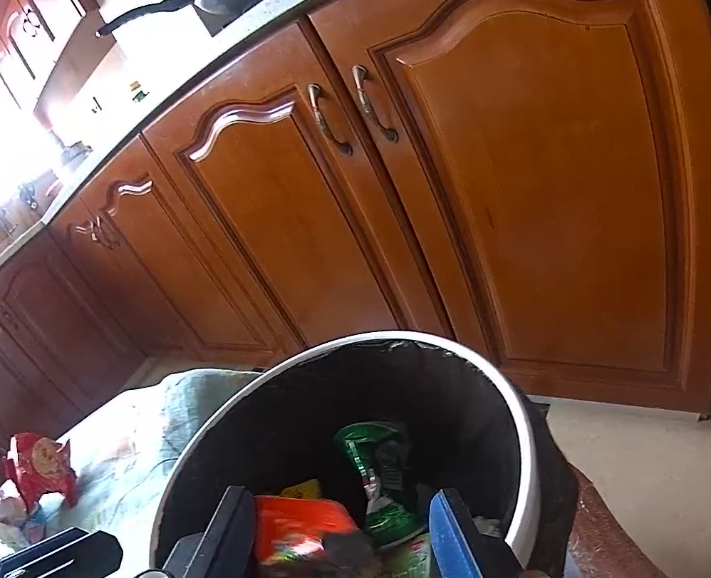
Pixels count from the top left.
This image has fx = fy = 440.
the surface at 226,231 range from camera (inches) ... 33
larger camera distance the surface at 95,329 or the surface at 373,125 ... surface at 95,329
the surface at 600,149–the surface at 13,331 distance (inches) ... 65
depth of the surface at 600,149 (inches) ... 17
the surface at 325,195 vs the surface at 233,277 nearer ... surface at 325,195
